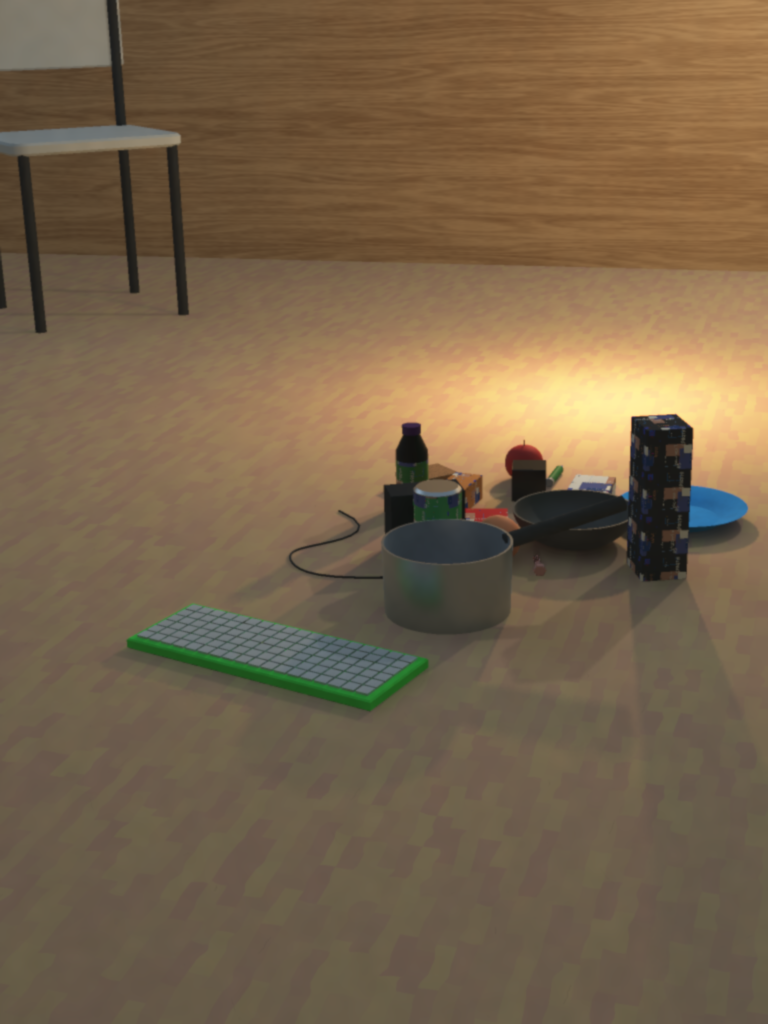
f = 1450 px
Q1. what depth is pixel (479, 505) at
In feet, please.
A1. 7.5

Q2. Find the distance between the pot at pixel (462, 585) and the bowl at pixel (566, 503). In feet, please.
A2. 1.5

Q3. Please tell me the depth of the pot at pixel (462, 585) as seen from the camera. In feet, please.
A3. 5.9

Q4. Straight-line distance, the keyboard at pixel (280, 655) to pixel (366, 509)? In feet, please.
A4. 1.9

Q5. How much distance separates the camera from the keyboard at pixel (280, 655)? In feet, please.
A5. 5.7

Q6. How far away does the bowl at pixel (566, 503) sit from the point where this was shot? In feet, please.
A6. 7.2

